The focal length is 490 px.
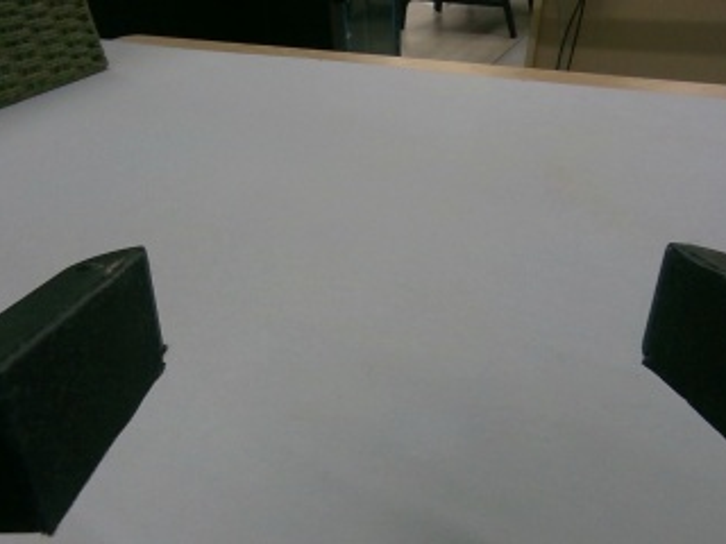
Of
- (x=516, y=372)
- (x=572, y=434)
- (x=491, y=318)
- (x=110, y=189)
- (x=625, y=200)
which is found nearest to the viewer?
(x=572, y=434)

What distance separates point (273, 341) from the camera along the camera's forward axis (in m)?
0.19

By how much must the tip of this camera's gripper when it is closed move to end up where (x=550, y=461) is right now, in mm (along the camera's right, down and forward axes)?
(47, 51, 35)

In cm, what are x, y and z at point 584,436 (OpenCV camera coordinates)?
(6.9, 5.2, 15.4)

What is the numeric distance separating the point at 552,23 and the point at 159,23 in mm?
1066

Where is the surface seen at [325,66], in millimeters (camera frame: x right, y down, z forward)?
(-36, -201, 481)

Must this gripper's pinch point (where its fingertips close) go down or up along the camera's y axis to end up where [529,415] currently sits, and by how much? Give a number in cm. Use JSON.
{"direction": "down", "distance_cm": 4.1}

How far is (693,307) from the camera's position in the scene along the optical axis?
8.0cm

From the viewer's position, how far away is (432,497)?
0.14m

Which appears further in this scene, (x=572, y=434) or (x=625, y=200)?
(x=625, y=200)

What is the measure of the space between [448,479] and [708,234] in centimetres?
18.1

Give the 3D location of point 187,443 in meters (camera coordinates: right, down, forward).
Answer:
(-0.057, 0.056, 0.161)

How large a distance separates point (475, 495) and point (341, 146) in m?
0.24

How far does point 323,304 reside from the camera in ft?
0.68

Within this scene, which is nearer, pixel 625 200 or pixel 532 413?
pixel 532 413

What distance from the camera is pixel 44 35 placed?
44.3 centimetres

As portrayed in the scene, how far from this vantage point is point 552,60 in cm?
144.2

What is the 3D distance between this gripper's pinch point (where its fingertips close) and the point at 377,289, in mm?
102

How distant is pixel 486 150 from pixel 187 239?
0.19 m

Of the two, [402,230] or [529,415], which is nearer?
[529,415]

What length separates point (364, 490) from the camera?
5.69 inches

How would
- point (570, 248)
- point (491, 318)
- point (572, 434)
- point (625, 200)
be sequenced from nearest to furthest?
point (572, 434) → point (491, 318) → point (570, 248) → point (625, 200)

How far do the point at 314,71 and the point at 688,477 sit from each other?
17.21 inches

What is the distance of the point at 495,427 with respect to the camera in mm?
158

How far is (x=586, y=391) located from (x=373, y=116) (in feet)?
0.87

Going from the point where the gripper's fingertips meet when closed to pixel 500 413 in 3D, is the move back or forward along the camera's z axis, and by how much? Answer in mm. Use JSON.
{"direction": "forward", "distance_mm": 50}

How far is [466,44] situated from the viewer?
3.03m
